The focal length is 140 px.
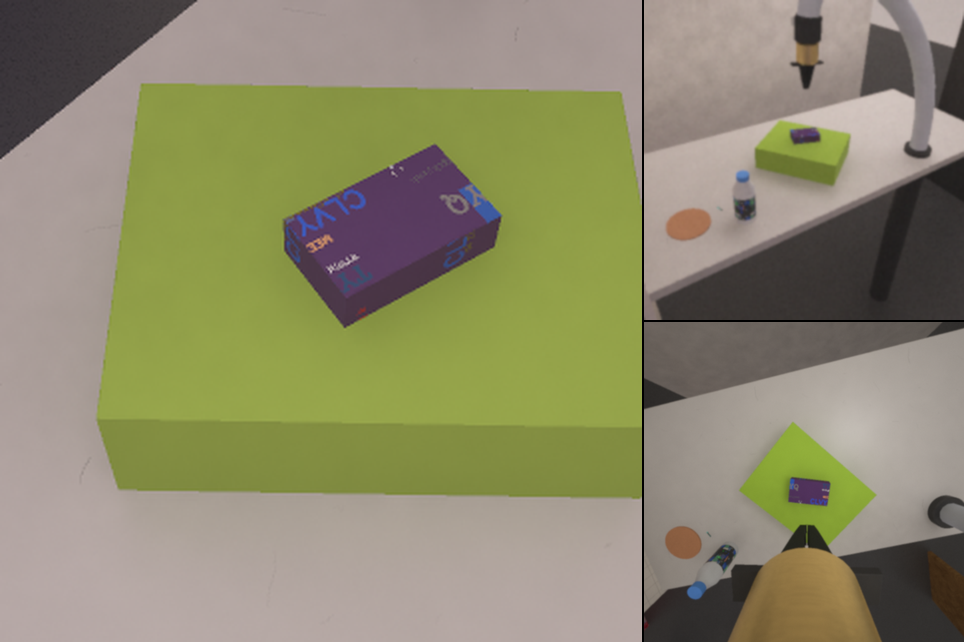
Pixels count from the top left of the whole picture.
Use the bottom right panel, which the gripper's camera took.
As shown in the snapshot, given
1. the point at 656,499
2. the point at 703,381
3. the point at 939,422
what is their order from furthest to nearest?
the point at 703,381 > the point at 656,499 > the point at 939,422

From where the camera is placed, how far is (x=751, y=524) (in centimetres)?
41.8

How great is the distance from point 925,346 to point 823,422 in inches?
11.44

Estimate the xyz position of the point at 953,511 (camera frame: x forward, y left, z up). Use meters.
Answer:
(0.345, -0.367, -0.073)

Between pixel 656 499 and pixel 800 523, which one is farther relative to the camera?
pixel 656 499

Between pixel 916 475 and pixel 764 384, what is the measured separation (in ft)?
1.507

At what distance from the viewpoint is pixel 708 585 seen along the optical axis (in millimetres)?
324

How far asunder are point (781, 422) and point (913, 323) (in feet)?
2.430

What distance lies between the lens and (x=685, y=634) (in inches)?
60.53

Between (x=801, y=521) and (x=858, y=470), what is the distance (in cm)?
20.1

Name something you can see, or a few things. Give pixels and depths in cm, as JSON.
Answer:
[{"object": "box", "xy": [809, 491], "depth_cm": 29.5}, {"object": "coaster", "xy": [683, 542], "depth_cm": 43.0}, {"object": "bottle", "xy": [713, 569], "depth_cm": 33.8}]

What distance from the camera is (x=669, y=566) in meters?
0.452

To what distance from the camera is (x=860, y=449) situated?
36.9 centimetres

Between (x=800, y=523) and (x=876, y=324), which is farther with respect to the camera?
(x=876, y=324)

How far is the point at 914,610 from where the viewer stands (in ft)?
4.653

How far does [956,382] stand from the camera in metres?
0.332

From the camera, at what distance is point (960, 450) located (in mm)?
363

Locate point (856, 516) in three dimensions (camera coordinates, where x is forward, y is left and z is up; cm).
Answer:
(40.6, -15.1, -9.8)
